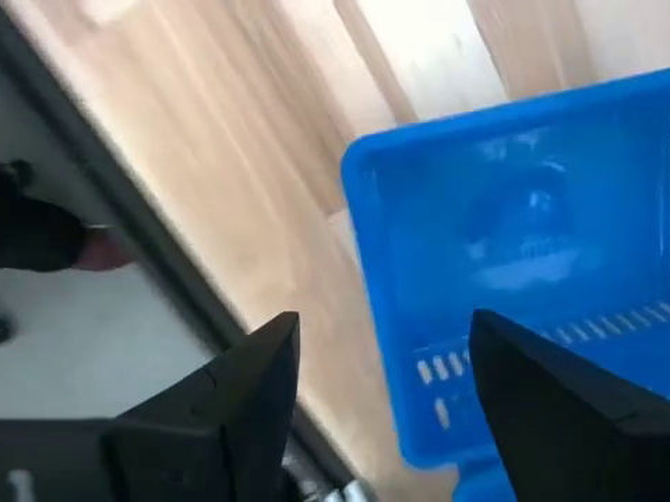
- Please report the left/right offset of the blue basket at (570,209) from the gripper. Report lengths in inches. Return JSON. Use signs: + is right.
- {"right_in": 4}
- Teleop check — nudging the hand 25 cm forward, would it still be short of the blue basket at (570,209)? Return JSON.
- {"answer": false}
